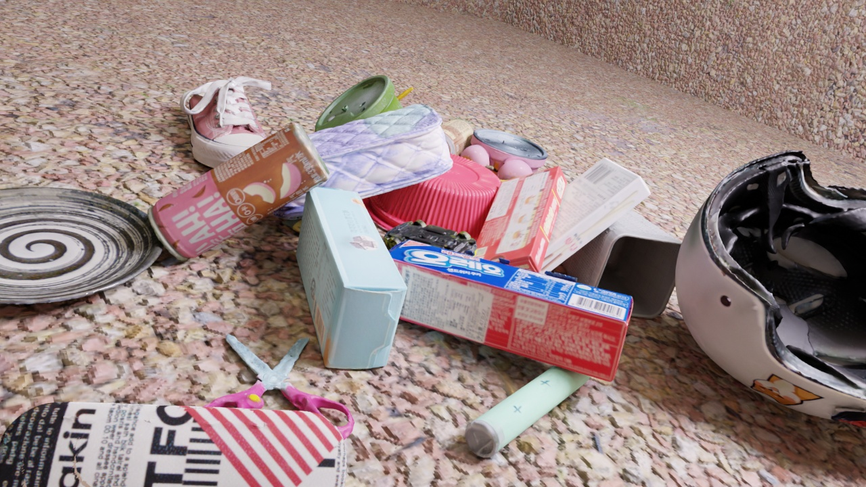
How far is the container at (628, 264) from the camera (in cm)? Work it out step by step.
Edge pixels: (575, 253), (664, 310)
Actual span ≈ 11.7 cm
Span in the image = √((664 - 575)² + (310 - 253)²) = 106 px
Focal length ≈ 620 px
Distance from the camera = focal length · actual span / span in the image = 620 · 11.7 / 106 = 68.4 cm
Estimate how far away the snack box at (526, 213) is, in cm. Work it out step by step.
Edge pixels: (556, 166), (525, 269)
Actual span ≈ 11.3 cm
Span in the image = √((556 - 525)² + (269 - 166)²) = 108 px
Distance from the camera = focal length · actual span / span in the image = 620 · 11.3 / 108 = 64.9 cm
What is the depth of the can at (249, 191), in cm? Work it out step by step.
Edge pixels: (158, 238), (315, 147)
Actual span ≈ 15.7 cm
Span in the image = √((315 - 158)² + (238 - 147)²) = 181 px
Distance from the camera = focal length · actual span / span in the image = 620 · 15.7 / 181 = 53.8 cm
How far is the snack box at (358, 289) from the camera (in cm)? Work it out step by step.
Edge pixels: (327, 187), (375, 368)
Actual span ≈ 15.7 cm
Span in the image = √((375 - 327)² + (368 - 187)²) = 187 px
Distance from the camera = focal length · actual span / span in the image = 620 · 15.7 / 187 = 52.1 cm
